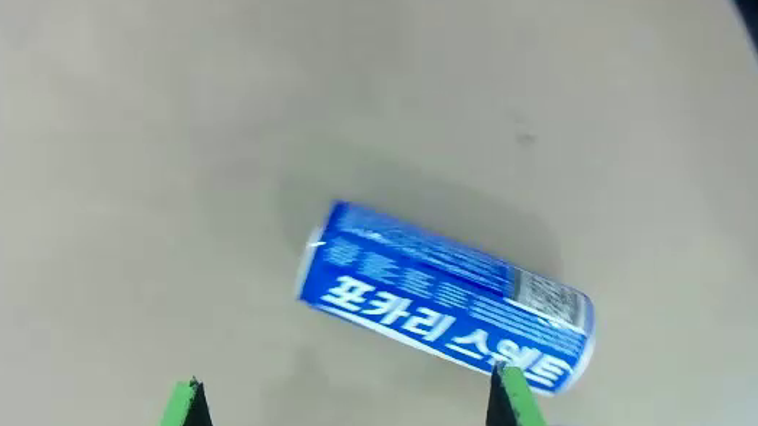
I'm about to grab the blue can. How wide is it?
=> 4.9 cm
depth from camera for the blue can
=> 21.9 cm
